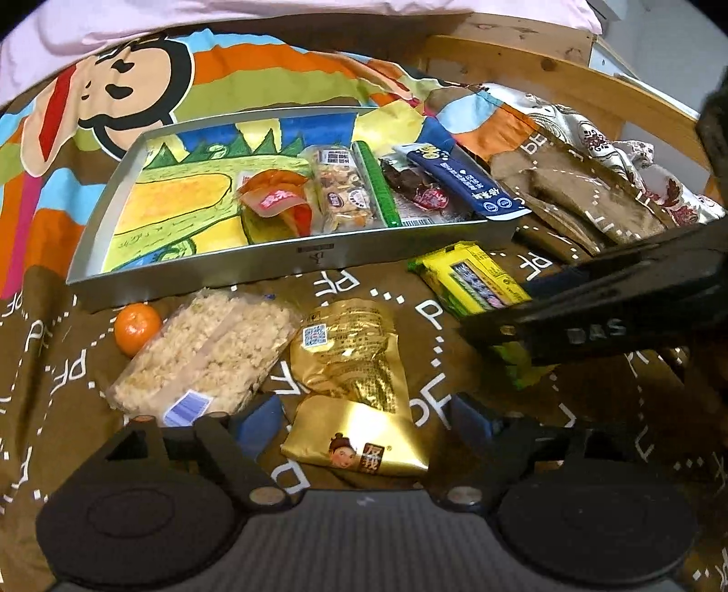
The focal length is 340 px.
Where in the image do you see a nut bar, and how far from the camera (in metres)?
[341, 191], 0.236 metres

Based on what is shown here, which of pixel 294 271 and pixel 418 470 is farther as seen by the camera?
pixel 294 271

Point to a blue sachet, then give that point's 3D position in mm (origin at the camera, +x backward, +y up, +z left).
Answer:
(469,187), at (-259, 107, -86)

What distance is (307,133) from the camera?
1.173ft

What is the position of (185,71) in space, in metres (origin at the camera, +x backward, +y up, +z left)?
(-0.337, 0.351, 0.260)

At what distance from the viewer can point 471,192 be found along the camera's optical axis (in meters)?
0.254

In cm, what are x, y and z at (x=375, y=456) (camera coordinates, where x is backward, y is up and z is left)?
(-13.3, -5.9, -0.4)

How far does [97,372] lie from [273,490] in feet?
0.513

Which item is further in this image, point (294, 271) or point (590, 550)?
point (294, 271)

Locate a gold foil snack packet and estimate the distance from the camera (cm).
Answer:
(351, 364), 16.7 cm

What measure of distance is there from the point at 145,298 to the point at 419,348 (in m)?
0.182

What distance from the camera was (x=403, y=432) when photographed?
5.54 inches

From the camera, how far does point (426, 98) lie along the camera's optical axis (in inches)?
17.46

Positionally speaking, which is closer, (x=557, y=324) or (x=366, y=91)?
(x=557, y=324)

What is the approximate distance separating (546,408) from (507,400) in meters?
0.023

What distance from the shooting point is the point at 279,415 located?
0.134 m

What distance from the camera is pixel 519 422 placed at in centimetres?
9.7

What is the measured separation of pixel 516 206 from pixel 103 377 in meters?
0.307

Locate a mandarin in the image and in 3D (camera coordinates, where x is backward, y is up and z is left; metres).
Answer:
[137,328], at (-0.161, -0.007, 0.132)

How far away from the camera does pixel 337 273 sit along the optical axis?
0.222 metres

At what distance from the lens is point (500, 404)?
0.504 feet

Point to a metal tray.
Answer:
(291, 262)

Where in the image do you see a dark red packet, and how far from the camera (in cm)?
[419,191], 27.4 cm
